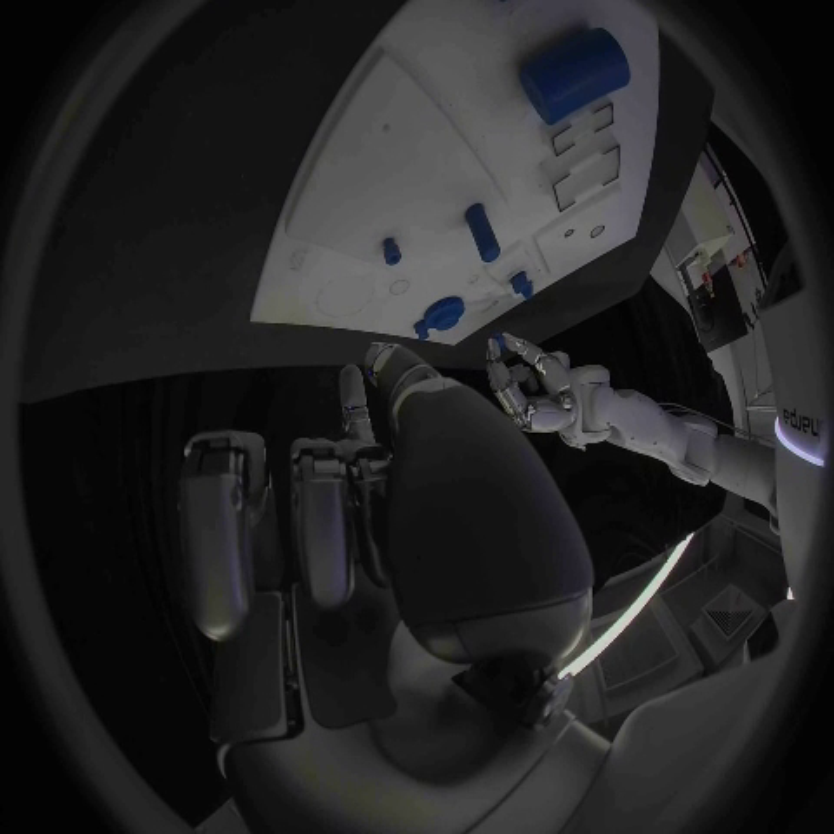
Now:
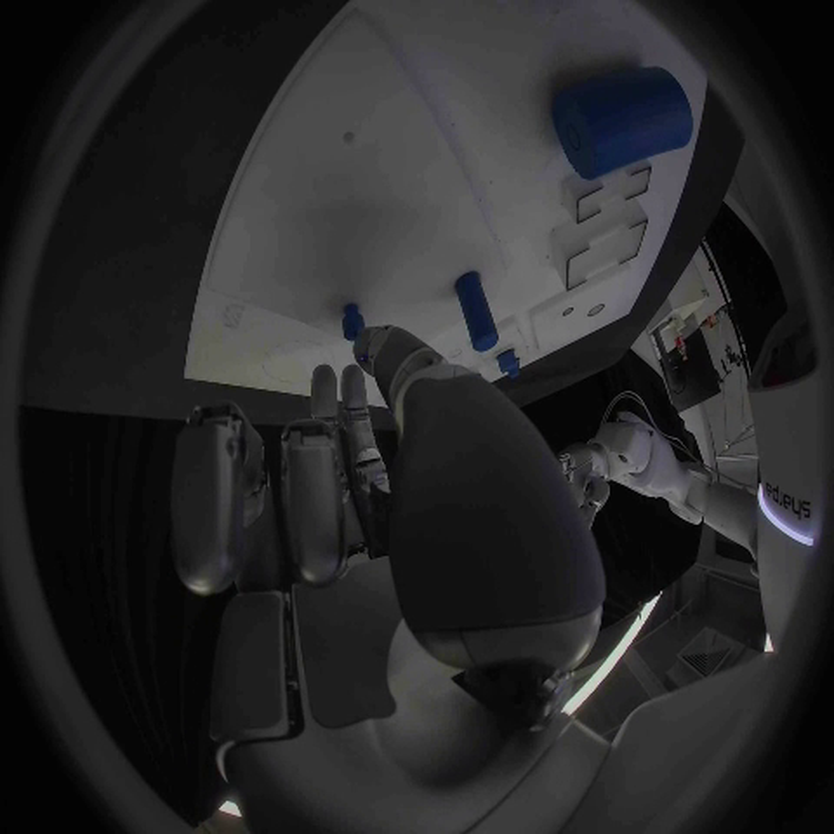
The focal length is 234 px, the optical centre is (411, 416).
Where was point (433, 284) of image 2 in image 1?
[449, 216]
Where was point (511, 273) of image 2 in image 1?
[511, 203]
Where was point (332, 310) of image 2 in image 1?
[376, 245]
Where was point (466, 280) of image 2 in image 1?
[473, 211]
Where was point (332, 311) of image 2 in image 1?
[376, 246]
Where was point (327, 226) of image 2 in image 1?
[373, 183]
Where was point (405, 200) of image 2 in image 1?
[423, 160]
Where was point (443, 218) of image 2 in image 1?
[451, 168]
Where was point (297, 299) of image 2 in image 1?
[351, 238]
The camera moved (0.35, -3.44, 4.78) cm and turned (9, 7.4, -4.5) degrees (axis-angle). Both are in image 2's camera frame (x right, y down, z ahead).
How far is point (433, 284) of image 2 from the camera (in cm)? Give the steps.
Match in image 1: (449, 216)
Lens distortion: too large to triangulate
Depth ≈ 12.9 cm
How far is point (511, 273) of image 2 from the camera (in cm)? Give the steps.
Match in image 1: (511, 203)
Lens distortion: too large to triangulate
Depth ≈ 15.2 cm
